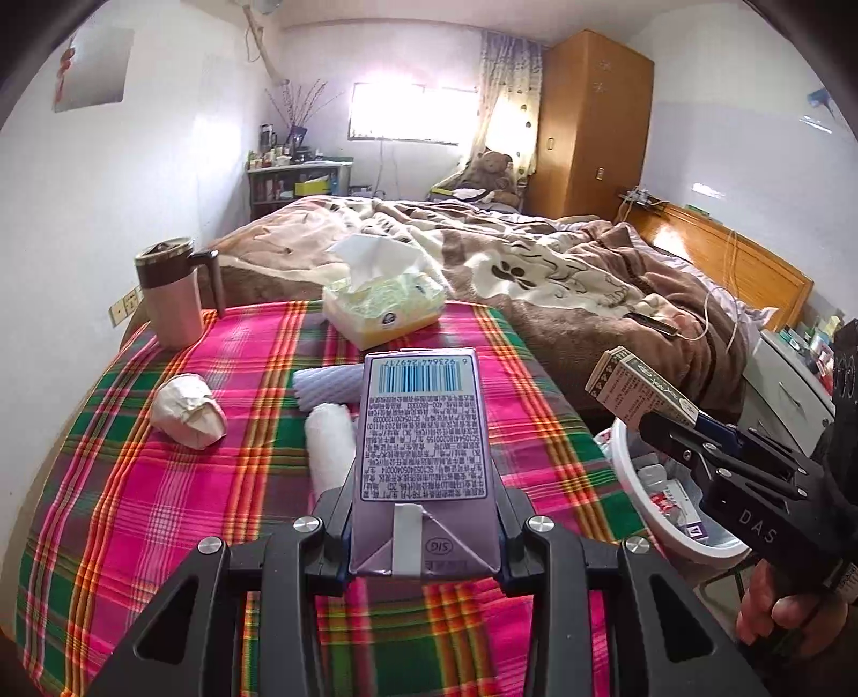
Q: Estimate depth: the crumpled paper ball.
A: around 21.8 cm
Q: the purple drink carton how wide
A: around 3.9 cm
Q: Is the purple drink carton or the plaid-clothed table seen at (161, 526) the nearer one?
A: the purple drink carton
